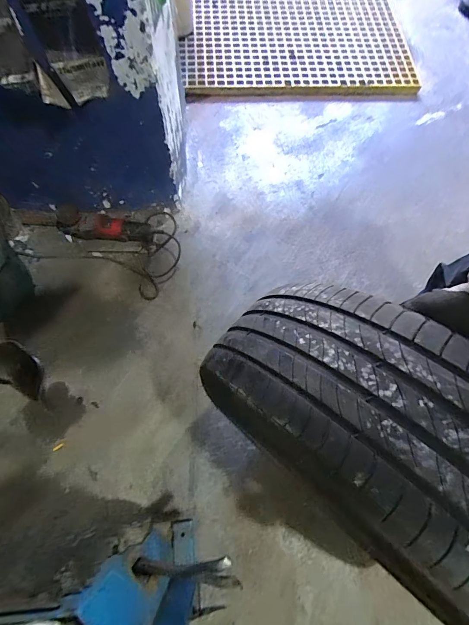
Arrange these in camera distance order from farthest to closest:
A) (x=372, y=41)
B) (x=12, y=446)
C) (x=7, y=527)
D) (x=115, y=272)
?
1. (x=372, y=41)
2. (x=115, y=272)
3. (x=12, y=446)
4. (x=7, y=527)

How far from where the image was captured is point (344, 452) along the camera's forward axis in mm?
334

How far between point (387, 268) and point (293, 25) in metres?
1.292

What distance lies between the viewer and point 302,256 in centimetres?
113.5

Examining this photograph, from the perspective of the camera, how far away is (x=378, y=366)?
0.363 m

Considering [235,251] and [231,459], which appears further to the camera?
[235,251]

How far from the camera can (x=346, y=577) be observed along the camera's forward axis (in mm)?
818

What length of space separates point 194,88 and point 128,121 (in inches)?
28.06

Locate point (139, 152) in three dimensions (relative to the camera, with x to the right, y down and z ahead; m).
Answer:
(-0.252, -0.424, 0.916)

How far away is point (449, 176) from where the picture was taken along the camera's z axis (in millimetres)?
1287

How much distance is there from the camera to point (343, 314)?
419 millimetres

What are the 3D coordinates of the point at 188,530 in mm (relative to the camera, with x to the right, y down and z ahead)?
(-110, 523, 827)

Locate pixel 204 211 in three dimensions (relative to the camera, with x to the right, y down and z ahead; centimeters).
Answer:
(-10.2, -34.5, 117.6)

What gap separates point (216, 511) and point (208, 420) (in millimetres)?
217

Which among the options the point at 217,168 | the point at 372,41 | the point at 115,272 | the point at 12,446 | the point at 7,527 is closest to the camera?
the point at 7,527

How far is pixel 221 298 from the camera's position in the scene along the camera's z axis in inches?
42.21

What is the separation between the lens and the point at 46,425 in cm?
89.5

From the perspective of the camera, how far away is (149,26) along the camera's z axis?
0.673 metres

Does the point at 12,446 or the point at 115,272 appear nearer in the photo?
the point at 12,446

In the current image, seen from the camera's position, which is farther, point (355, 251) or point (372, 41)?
point (372, 41)

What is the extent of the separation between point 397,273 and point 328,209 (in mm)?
322

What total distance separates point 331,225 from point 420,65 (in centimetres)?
97.7

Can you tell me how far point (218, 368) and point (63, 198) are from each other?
886 mm
